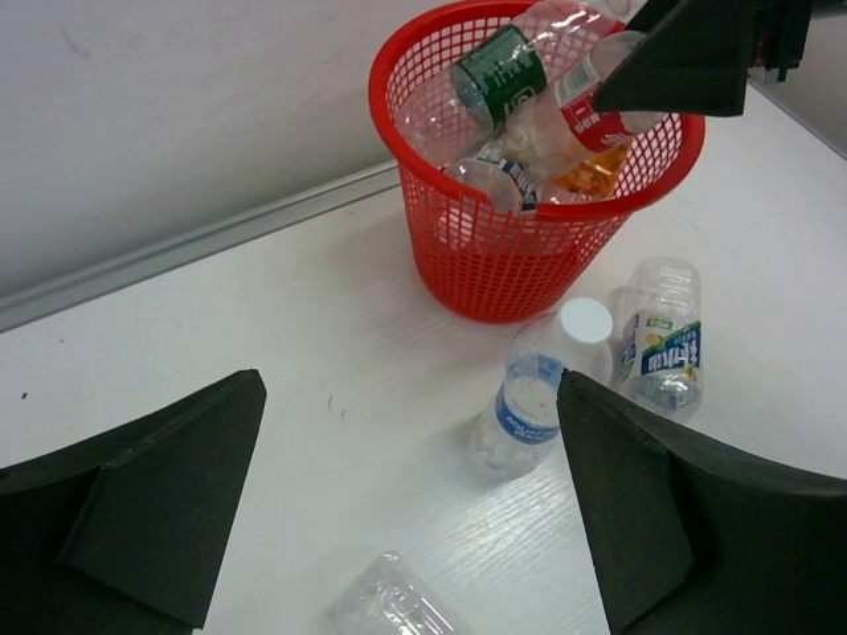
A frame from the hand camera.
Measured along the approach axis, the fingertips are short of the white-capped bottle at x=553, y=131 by 23 cm.
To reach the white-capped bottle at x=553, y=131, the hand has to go right.
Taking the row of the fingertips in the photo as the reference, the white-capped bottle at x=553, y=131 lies above it.
